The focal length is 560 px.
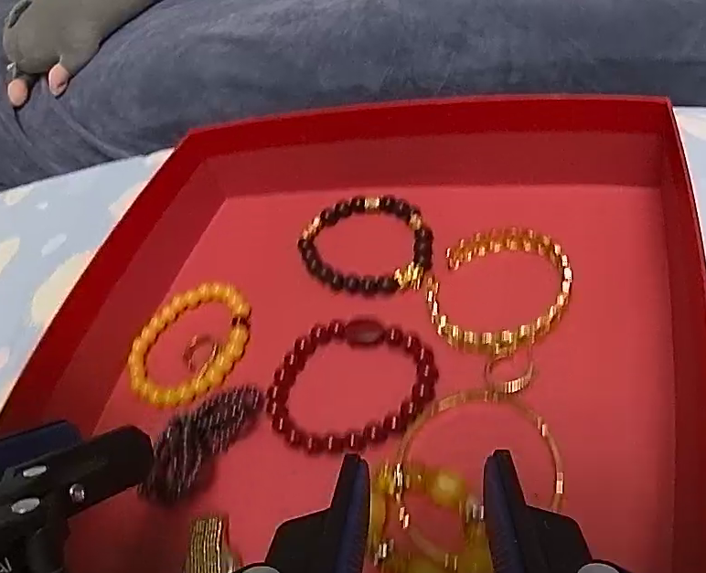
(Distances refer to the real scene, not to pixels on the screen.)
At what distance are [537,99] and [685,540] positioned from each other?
0.586 ft

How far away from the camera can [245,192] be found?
31.5 centimetres

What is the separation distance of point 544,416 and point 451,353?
43mm

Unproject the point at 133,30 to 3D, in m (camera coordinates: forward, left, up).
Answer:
(0.944, 0.427, 0.487)

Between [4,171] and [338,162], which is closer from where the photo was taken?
[338,162]

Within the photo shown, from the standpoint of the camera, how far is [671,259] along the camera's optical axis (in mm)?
190

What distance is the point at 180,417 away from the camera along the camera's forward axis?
0.677 ft

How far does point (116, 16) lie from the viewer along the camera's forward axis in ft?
3.21

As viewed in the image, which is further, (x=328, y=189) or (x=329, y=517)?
(x=328, y=189)

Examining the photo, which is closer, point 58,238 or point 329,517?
point 329,517

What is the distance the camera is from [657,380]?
6.65 inches

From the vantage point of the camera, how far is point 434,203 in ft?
0.87

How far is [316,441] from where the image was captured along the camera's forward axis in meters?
0.19

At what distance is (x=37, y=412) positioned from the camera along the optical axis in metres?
0.21

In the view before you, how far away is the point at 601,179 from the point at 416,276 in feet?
0.32

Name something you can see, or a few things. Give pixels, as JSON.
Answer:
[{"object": "red tray", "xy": [697, 304]}, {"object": "thin gold hoop", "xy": [482, 450]}]

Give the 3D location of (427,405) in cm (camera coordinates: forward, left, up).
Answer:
(19.3, -2.6, -4.1)
